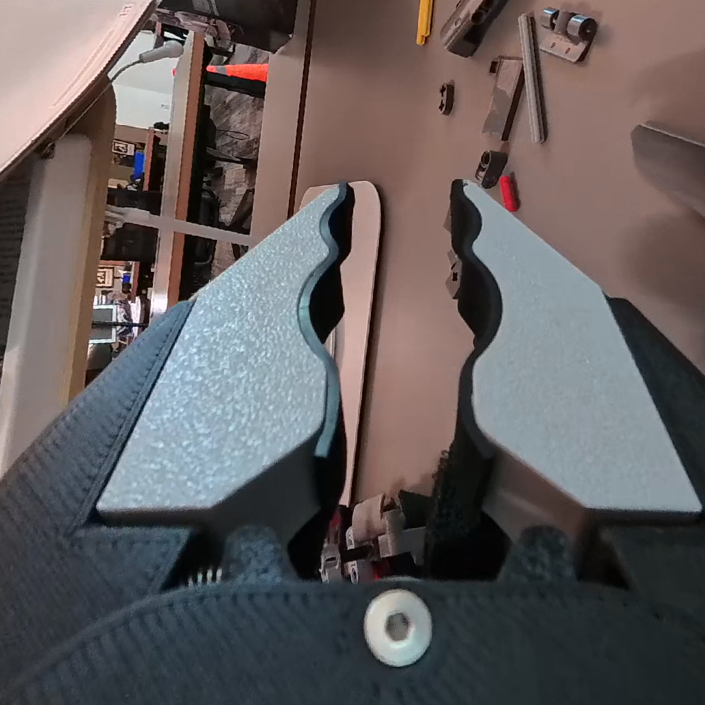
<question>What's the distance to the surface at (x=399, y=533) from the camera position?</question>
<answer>23.8 centimeters</answer>
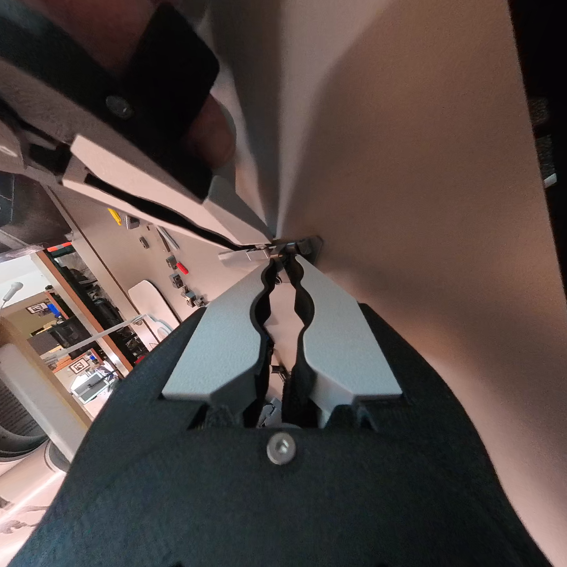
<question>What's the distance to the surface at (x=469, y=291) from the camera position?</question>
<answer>10.3 centimeters</answer>
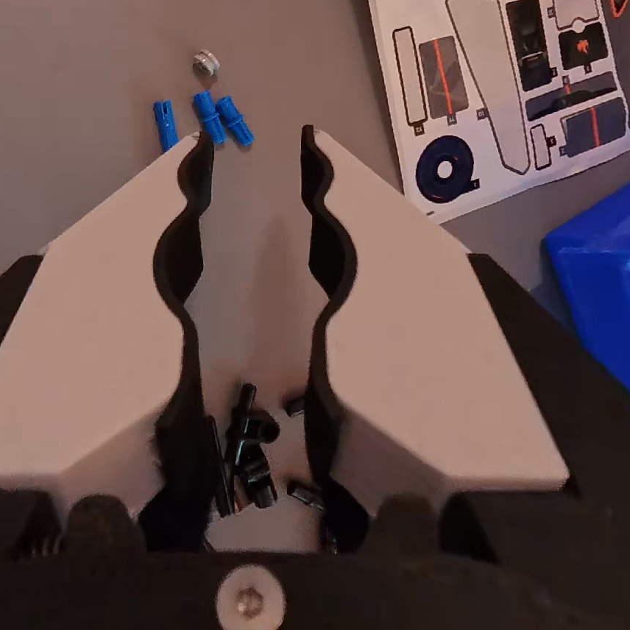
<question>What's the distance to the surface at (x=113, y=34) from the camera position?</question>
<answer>15.3 centimeters</answer>
